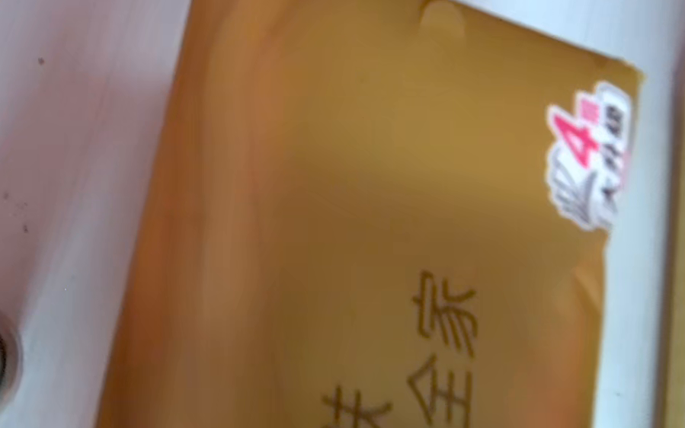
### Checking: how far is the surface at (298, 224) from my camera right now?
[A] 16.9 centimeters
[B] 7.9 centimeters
B

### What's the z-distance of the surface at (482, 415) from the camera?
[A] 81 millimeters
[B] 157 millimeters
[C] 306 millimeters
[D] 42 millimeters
A

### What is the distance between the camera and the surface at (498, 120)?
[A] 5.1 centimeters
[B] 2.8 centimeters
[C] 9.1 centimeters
C

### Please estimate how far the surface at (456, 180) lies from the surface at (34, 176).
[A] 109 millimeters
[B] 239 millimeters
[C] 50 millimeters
A

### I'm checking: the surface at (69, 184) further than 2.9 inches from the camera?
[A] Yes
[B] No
A

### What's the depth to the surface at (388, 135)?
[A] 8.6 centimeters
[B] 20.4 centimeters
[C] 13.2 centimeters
A

